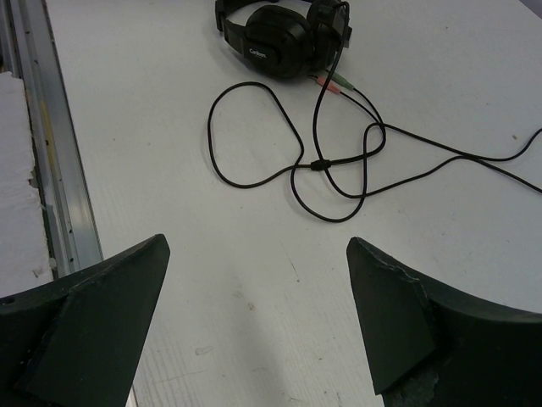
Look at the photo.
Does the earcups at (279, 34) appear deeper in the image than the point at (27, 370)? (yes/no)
yes

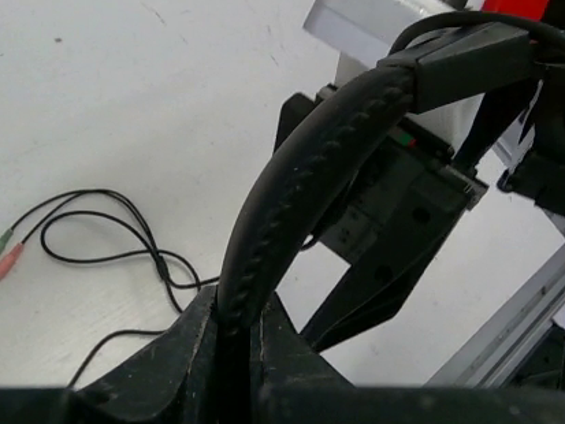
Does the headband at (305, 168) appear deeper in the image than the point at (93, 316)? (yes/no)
no

